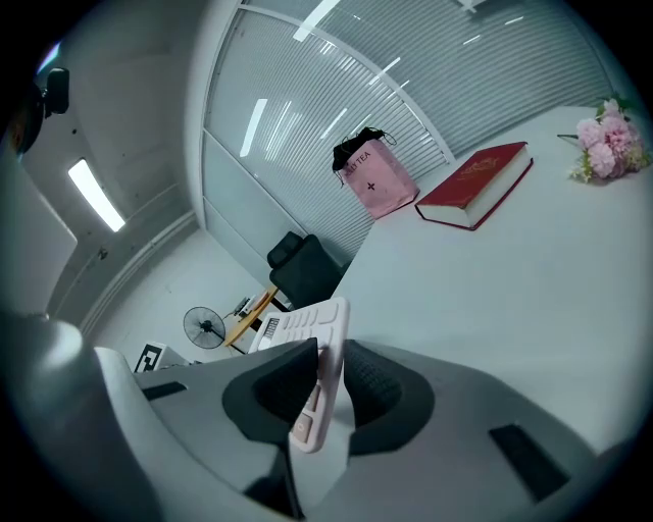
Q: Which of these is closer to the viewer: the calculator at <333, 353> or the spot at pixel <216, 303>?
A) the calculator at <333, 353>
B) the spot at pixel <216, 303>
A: A) the calculator at <333, 353>
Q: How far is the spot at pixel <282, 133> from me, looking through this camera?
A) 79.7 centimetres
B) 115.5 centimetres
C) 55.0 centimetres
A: A) 79.7 centimetres
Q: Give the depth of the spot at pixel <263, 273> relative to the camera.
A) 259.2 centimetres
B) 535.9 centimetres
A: A) 259.2 centimetres
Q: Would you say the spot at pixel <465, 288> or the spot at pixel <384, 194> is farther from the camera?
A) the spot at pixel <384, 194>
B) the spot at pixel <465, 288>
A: A) the spot at pixel <384, 194>
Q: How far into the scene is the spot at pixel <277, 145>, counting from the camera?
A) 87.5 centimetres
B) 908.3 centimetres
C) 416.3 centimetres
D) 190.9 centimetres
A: A) 87.5 centimetres
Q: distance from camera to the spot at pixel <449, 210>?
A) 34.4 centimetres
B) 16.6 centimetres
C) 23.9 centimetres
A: C) 23.9 centimetres
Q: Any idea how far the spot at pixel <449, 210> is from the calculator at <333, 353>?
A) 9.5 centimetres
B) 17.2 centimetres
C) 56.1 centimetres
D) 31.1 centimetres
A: D) 31.1 centimetres
